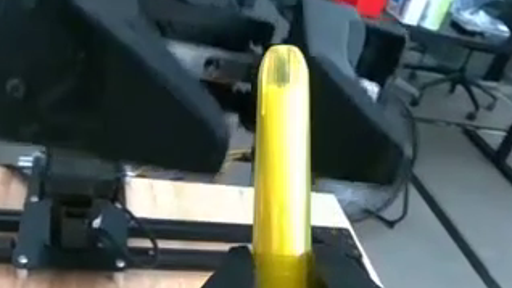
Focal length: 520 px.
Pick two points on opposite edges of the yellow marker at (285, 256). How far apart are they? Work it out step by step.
Real span ~ 1.1 cm
Edge pixels: (255, 256), (309, 256)
Span in the image = 309 - 255 = 54 px
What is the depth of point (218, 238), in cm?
69.6
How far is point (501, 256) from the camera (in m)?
2.389
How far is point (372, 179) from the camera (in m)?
0.128
